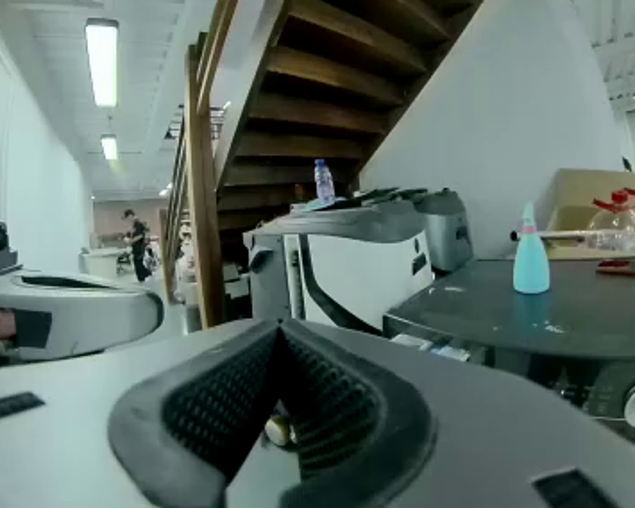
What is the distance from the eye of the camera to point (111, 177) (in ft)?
13.229

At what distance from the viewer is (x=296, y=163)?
199.3cm

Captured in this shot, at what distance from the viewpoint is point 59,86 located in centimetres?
165.0

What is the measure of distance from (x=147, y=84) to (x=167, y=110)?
51.7 centimetres

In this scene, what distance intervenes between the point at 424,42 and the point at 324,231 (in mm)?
1582

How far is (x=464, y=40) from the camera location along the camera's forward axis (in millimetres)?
1332

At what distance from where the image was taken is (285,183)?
1.987 meters

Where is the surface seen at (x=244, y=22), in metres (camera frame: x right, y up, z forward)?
(-0.451, 1.453, 1.252)

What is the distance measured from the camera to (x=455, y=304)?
1.949 feet

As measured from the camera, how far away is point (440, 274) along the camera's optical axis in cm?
142.7

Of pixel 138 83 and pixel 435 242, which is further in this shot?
pixel 138 83

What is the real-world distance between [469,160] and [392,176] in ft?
2.014

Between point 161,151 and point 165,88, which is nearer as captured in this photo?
point 165,88

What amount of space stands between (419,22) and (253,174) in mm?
1477

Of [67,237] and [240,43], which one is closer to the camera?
[240,43]

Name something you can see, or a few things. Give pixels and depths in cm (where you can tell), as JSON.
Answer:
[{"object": "machine", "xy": [573, 349]}, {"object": "open drawer", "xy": [430, 349]}, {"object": "wooden staircase", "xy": [306, 34], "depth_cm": 102.4}]

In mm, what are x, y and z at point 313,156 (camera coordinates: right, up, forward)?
(-18, 690, 1827)

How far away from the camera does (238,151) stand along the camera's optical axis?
57.38 inches
